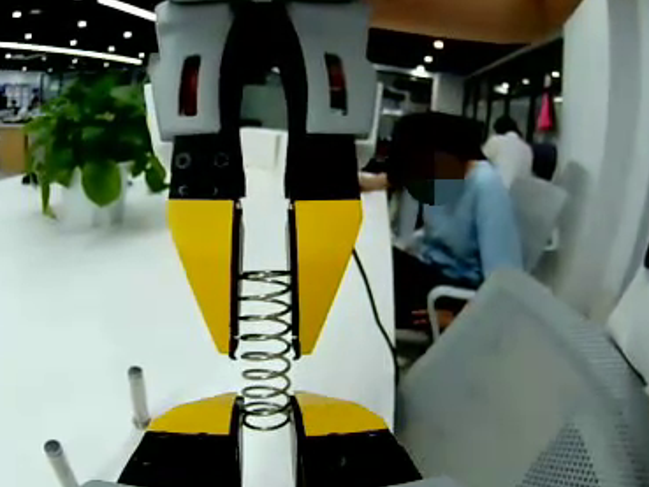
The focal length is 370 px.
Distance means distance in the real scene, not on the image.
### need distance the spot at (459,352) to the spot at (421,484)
27.5 centimetres

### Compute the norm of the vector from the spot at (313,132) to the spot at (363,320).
39.0 centimetres

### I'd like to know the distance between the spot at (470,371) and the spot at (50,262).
57.6 centimetres

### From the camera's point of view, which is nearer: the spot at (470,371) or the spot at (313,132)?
The spot at (313,132)

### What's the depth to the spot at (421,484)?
5.9 centimetres

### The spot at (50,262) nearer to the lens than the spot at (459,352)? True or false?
False

